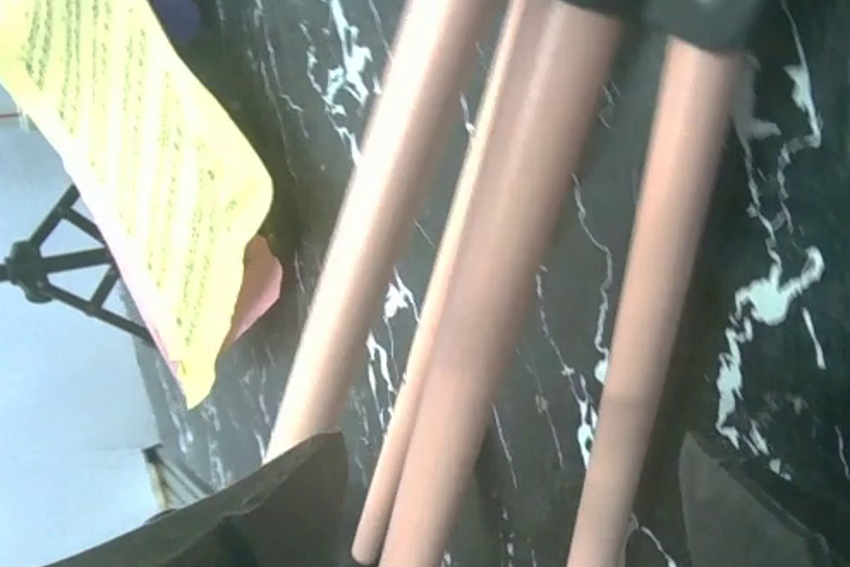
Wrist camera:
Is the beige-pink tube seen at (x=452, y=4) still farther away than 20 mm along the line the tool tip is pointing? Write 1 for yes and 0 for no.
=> 1
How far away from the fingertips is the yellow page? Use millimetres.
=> ~312 mm
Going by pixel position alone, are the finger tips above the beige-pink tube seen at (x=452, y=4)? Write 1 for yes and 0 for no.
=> 0
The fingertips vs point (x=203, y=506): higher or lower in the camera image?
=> Higher
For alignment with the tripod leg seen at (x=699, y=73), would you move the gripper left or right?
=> Right
